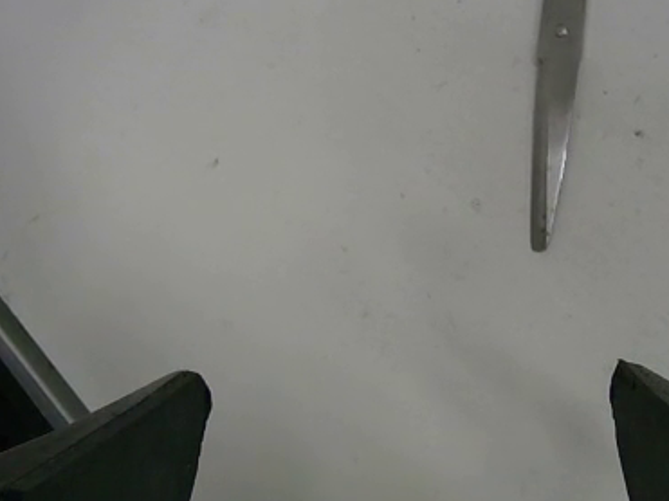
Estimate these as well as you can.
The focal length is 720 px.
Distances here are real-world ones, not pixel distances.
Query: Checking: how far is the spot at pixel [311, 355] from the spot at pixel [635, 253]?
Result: 119 mm
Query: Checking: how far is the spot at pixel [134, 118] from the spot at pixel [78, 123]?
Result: 34 mm
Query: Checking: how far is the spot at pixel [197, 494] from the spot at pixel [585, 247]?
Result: 172 mm
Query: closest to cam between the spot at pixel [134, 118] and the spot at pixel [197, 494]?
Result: the spot at pixel [197, 494]
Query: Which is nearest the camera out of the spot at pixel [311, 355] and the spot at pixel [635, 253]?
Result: the spot at pixel [635, 253]
